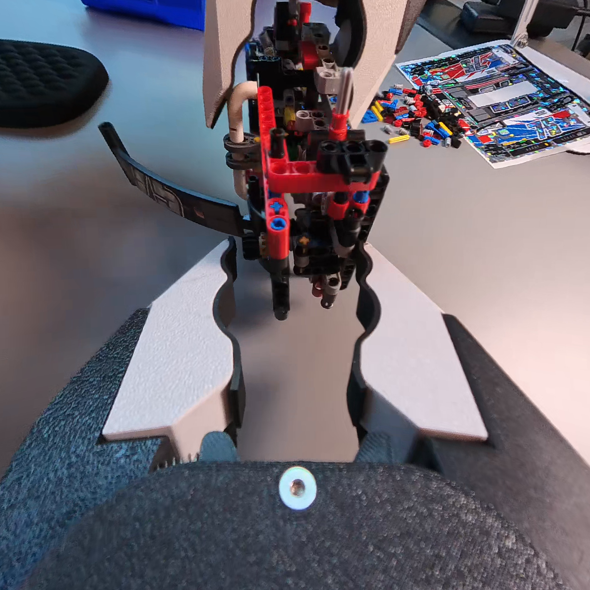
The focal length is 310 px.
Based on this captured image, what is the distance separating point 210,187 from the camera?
10.16 inches

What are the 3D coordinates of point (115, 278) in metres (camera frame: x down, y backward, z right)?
(-0.013, -0.213, -0.123)

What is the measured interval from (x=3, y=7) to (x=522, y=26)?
68.1 cm

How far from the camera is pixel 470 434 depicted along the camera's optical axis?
6.3 centimetres

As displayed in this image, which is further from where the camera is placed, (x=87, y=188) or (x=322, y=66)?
(x=87, y=188)

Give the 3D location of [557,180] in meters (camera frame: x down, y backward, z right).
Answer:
(-0.111, -0.286, 0.251)

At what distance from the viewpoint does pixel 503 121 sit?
12.71 inches

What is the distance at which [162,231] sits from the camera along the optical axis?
9.21 inches

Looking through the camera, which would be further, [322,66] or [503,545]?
[322,66]

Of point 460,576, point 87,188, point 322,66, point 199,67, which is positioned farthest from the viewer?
point 199,67

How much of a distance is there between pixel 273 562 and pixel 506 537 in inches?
1.31

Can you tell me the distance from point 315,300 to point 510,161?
10.10 inches

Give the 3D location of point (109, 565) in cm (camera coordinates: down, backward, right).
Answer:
(3.6, -4.5, -2.5)

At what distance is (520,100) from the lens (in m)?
0.337

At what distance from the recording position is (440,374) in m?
0.074

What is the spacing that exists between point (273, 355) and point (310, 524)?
147mm

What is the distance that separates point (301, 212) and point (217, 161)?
18.7cm

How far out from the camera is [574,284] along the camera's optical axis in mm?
231

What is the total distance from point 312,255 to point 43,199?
244mm

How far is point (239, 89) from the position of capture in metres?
0.149

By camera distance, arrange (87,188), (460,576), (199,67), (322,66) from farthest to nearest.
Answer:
(199,67)
(87,188)
(322,66)
(460,576)

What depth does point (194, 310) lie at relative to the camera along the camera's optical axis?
0.304 feet

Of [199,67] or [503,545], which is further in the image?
[199,67]
